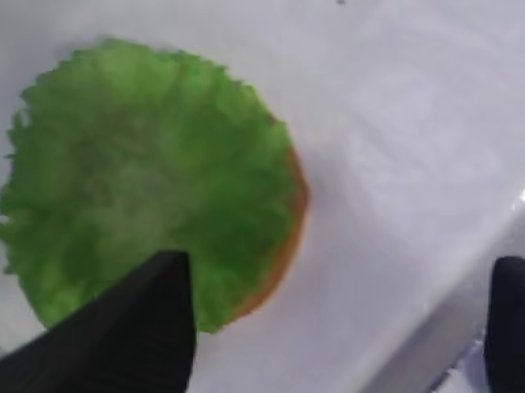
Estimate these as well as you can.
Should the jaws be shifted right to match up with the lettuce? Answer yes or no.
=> No.
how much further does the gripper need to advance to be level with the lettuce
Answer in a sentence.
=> The axial distance from the jaws to the lettuce is 0.119 m.
